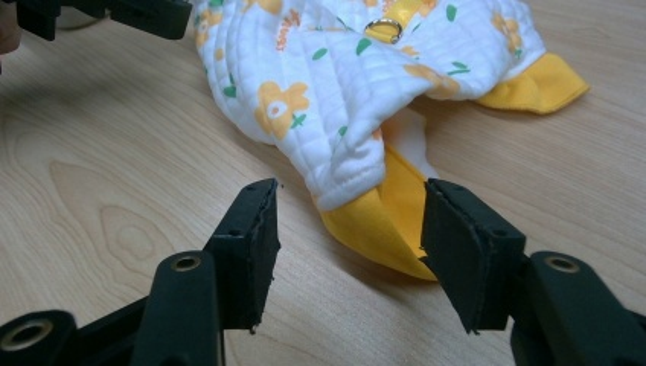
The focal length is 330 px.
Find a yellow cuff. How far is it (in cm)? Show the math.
Position in the image: (544, 89)
Edges: (521, 75), (546, 113)
Apparent span = √((546 − 521)² + (113 − 75)²) = 45 px
True span ≈ 2.6 cm
Distance = focal length × true span / apparent span = 330 × 2.6 / 45 = 19.1 cm
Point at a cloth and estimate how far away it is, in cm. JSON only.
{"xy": [313, 80], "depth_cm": 14.7}
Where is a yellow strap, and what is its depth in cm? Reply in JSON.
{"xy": [383, 29], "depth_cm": 21.9}
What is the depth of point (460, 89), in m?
0.150
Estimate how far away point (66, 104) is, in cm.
22.6
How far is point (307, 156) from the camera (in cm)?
13.1
